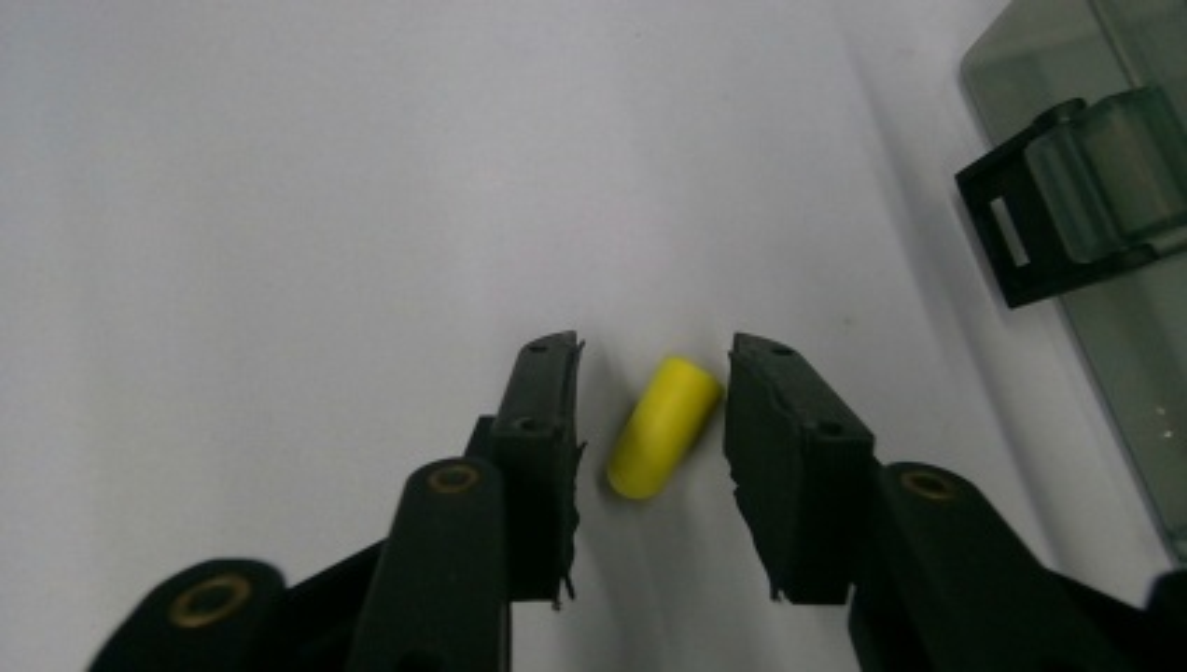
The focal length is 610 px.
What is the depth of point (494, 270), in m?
0.118
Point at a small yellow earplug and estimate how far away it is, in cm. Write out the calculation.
Position in the image: (681, 396)
Endpoints: (624, 493), (698, 367)
Span in pixels = sqrt((698 - 624)^2 + (493 - 367)^2) = 146 px
Physical span ≈ 2.4 cm
Depth = focal length * physical span / span in pixels = 610 * 2.4 / 146 = 10.0 cm
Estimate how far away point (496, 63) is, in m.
0.126
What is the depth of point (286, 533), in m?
0.110
